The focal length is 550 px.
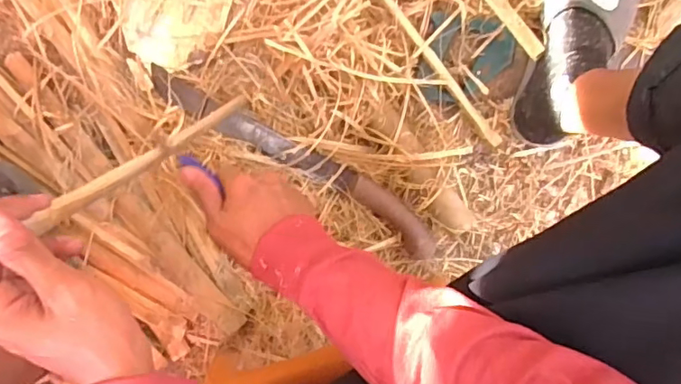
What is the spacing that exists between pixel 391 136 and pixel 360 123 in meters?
0.042

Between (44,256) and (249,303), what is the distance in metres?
0.373

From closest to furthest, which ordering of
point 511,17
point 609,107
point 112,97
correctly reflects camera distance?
point 609,107 → point 511,17 → point 112,97

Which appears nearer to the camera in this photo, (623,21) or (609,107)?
(609,107)

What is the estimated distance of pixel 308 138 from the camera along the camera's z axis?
678 millimetres

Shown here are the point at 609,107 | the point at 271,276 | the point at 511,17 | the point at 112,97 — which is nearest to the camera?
the point at 271,276

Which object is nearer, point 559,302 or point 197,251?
point 559,302

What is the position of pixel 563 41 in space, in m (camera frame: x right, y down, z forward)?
(0.242, -0.162, 0.592)

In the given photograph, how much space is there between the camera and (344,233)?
0.704m

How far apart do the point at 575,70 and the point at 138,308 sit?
0.586m

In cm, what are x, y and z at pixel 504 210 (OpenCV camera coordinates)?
(21.3, 2.5, 70.1)

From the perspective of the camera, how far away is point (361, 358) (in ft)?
1.215

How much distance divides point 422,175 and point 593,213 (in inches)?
12.76

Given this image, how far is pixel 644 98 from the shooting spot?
1.376 feet

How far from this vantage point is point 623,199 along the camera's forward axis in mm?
329

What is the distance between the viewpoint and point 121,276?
71.4 cm

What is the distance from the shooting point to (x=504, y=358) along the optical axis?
0.316 metres

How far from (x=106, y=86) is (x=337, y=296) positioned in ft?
1.559

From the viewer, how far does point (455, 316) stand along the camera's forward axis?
352 mm

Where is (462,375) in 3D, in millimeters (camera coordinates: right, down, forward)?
(72, 109, 319)

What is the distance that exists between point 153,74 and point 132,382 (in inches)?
19.22

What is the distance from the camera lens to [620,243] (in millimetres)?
318

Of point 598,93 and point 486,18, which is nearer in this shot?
point 598,93
